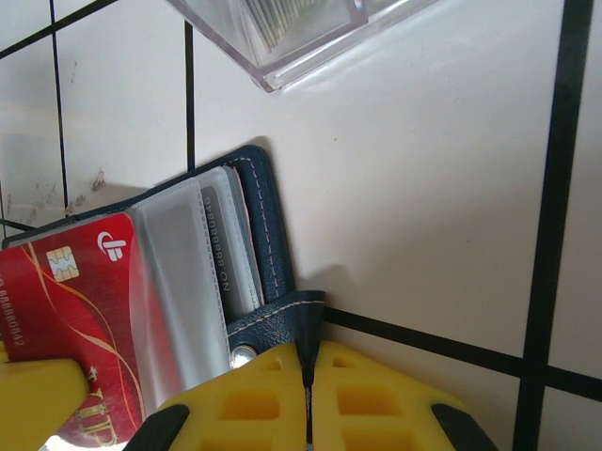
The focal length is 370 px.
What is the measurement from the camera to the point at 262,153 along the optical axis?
100mm

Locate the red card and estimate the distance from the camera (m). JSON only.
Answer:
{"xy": [66, 291], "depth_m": 0.127}

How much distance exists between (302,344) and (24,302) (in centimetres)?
10.2

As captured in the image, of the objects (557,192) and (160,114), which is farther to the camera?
(160,114)

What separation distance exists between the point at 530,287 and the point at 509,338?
11 mm

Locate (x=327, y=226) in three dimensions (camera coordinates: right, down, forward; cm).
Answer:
(0.7, -0.1, 9.2)

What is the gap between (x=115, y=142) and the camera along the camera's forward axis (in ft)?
0.486

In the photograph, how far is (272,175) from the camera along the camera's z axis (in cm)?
10.0

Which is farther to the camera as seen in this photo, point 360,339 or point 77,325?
point 77,325

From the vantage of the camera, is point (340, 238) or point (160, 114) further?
point (160, 114)

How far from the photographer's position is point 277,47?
0.280 ft

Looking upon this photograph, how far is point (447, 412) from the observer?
0.060 metres

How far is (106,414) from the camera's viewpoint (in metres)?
0.129

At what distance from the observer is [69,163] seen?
17.6 cm

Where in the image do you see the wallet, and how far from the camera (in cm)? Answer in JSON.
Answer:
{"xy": [266, 215], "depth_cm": 9.8}

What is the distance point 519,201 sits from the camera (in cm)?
6.7

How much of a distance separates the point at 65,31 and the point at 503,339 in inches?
8.00

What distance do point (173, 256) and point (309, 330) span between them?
0.050 meters

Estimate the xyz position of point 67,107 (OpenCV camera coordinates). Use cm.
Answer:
(-10.9, -5.7, 17.1)
